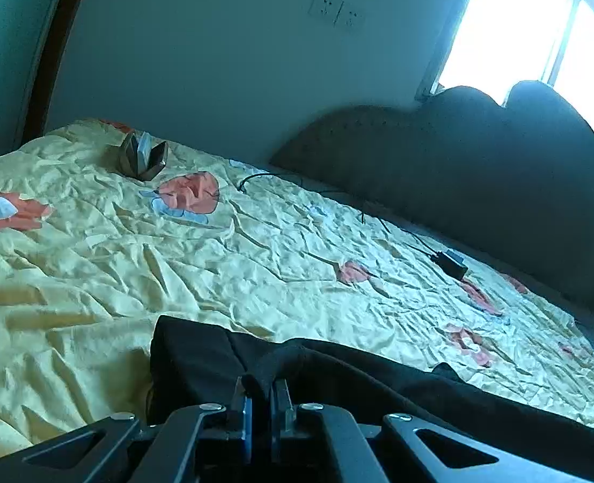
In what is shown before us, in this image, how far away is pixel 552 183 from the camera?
4.882ft

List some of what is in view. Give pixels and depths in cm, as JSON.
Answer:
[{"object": "dark padded headboard", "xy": [478, 175], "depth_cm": 138.7}, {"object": "yellow bedspread", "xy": [76, 266], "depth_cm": 28.6}]

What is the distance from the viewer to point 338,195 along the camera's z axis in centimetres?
127.8

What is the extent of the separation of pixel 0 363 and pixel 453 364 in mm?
444

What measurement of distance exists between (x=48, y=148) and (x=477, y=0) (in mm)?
1499

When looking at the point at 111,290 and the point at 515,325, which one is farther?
the point at 515,325

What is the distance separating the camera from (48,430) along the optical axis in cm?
15.3

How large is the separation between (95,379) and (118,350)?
0.031 m

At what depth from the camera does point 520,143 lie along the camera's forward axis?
137.9cm

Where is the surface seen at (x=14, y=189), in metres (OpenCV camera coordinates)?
(-0.288, -0.063, 0.339)

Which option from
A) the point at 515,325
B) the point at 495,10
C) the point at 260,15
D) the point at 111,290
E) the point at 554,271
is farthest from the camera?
the point at 554,271

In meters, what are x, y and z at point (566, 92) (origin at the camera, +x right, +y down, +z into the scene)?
(1.219, -0.704, 1.423)

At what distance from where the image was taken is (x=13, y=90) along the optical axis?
835mm

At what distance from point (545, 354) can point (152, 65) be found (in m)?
1.230

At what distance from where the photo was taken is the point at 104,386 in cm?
19.7

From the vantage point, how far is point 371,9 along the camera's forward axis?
44.68 inches

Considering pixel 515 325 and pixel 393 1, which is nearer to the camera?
pixel 515 325

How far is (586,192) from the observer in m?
1.568
